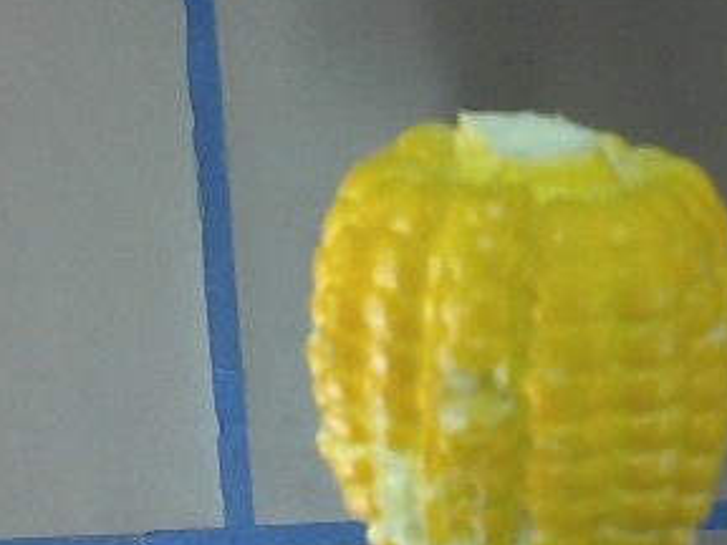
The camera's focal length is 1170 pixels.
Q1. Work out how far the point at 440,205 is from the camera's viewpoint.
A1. 12.4 cm

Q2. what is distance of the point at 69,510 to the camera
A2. 40.6 cm

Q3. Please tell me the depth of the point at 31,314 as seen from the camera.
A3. 39.0 cm

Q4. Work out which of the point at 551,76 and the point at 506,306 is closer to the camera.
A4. The point at 506,306

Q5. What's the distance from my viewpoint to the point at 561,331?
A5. 11.8 cm

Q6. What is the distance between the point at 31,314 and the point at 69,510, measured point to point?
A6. 6.9 cm

